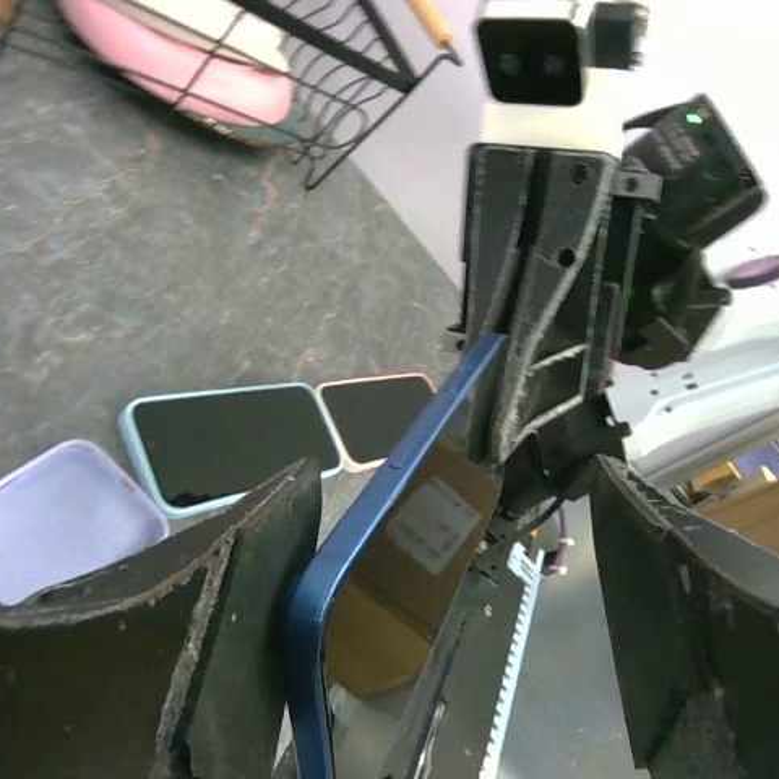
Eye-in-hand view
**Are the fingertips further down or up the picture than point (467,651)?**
up

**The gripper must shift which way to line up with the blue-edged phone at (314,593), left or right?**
left

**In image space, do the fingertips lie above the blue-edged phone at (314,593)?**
yes

